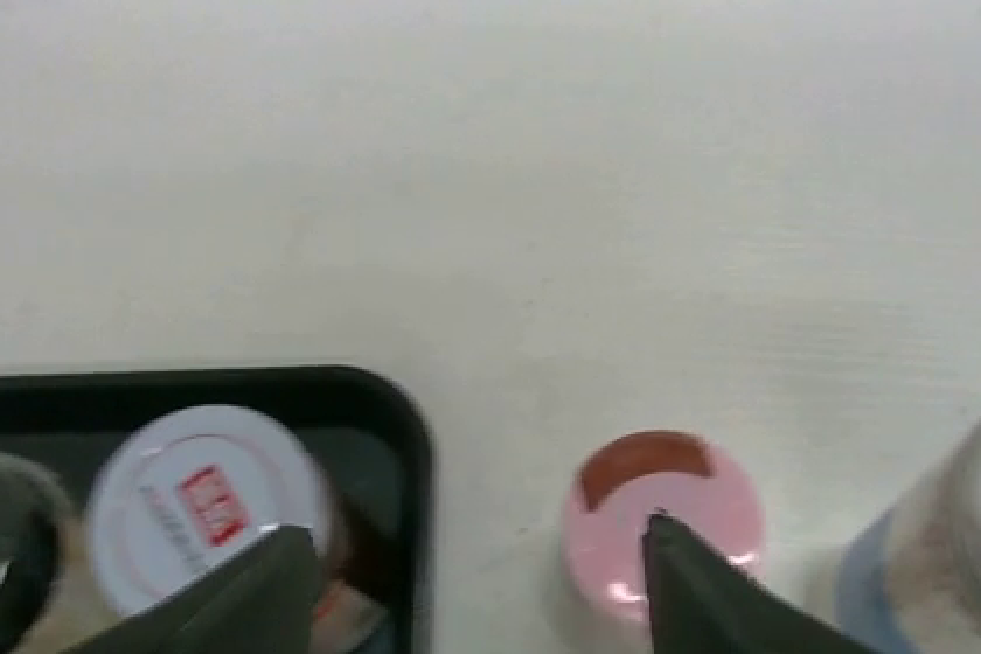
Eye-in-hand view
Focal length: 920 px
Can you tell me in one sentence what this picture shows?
A blurry view from above of a pale surface, with a black tray holding a white-lidded container at the lower left, a pink-topped round item to its right, and part of another container at the right edge, with dark gripper fingers in the foreground.
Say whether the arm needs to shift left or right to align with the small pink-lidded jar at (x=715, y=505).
Right.
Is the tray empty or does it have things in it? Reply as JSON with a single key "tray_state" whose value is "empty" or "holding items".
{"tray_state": "holding items"}
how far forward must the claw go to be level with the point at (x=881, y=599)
2.6cm.
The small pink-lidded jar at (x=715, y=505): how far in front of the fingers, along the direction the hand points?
4.0cm.
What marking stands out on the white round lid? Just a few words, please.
A red rectangular logo
